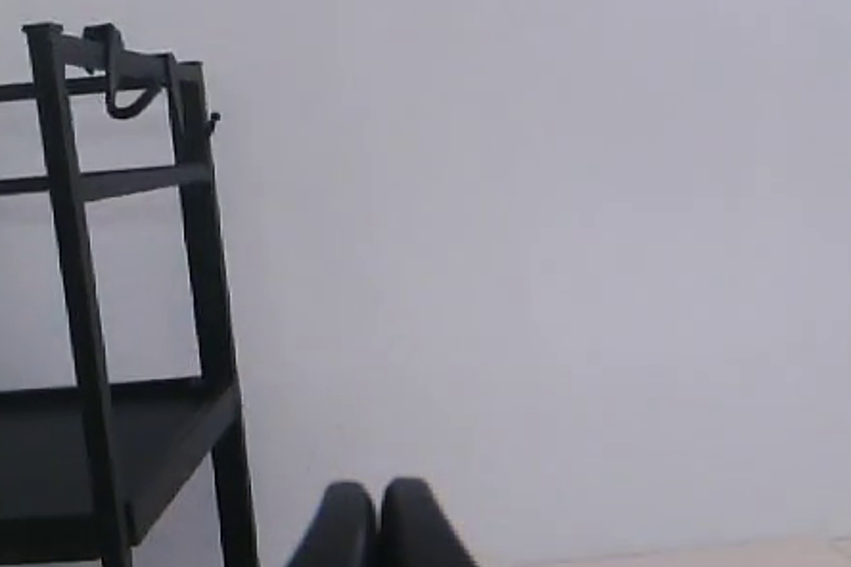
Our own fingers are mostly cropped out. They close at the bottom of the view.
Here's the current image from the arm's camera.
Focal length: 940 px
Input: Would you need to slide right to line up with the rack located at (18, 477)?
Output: Nope
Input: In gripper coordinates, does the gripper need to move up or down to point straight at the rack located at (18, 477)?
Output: Down
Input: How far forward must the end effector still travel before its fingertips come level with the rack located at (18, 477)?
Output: Around 31.5 centimeters
